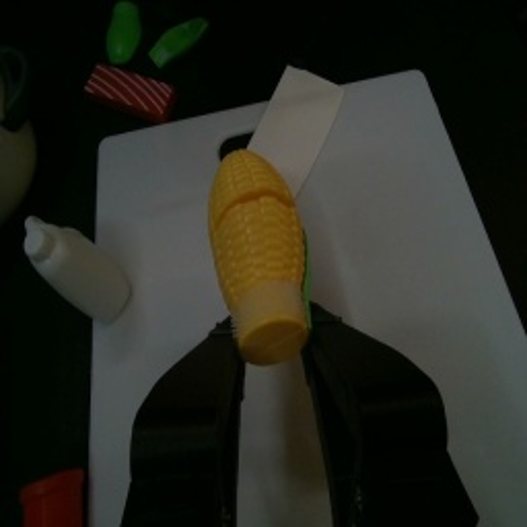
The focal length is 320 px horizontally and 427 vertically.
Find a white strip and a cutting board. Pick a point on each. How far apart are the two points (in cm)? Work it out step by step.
White strip: pixel (305, 114), depth: about 25.7 cm
Cutting board: pixel (423, 229), depth: about 22.2 cm
Gap across the image: about 10.5 cm
Depth gap = 25.7 - 22.2 = 3.5 cm
Distance = sqrt(gap across the image^2 + depth gap^2) = sqrt(10.5^2 + 3.5^2) = 11.1 cm
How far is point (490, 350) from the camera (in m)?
0.196
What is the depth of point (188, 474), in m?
0.070
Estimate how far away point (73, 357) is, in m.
0.213
